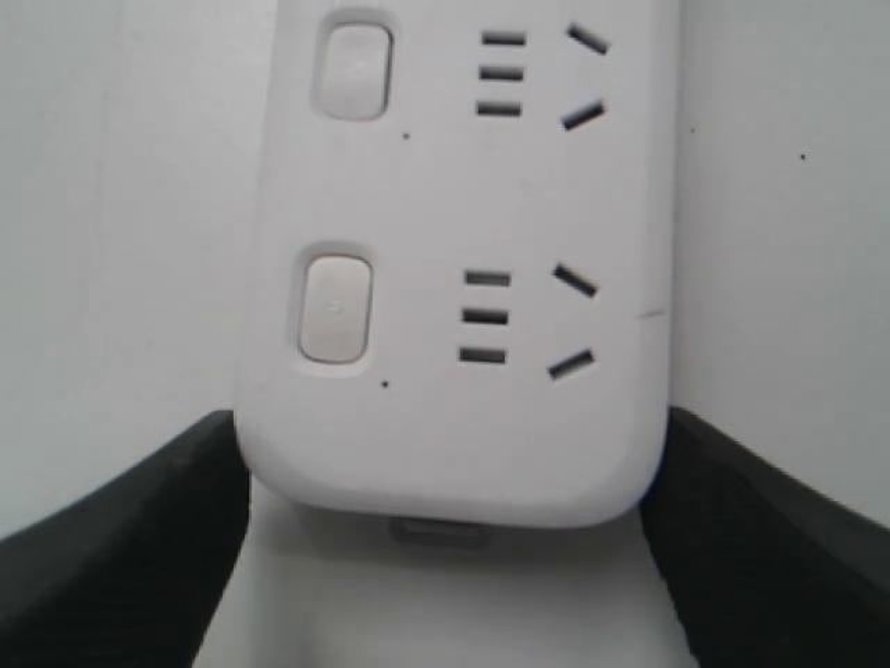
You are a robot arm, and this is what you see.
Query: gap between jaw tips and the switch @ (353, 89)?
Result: 6.9 centimeters.
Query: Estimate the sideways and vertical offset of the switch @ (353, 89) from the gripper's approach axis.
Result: 1.6 centimeters left and 6.5 centimeters up.
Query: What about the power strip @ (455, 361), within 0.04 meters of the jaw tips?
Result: Yep.
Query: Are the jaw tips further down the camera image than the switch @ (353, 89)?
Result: Yep.
